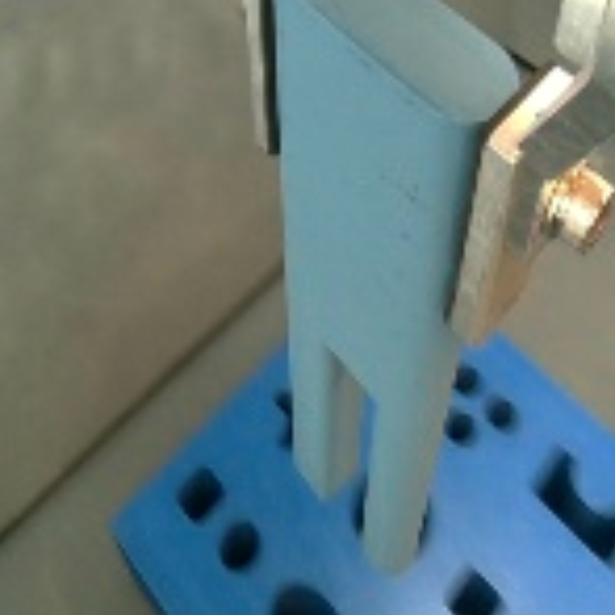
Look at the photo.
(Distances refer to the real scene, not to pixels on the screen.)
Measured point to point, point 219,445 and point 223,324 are 12.6 cm apart.
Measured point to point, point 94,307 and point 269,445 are 14.2 cm apart.
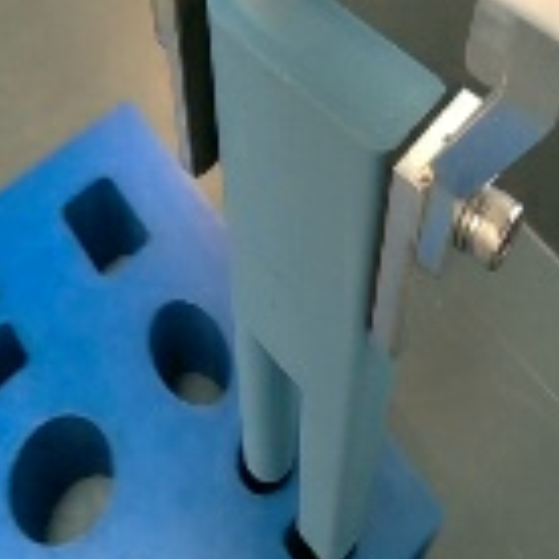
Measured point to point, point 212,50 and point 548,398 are 25.5 cm apart.
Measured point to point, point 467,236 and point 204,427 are 17.1 cm apart.
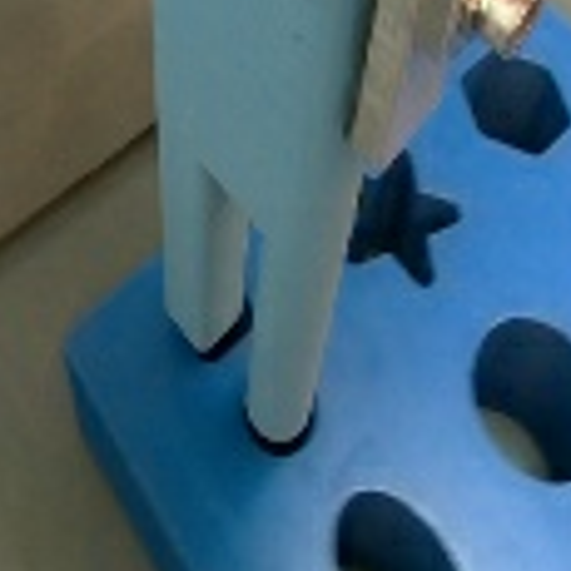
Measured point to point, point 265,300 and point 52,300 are 15.1 cm apart.
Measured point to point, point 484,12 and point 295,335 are 9.0 cm apart.
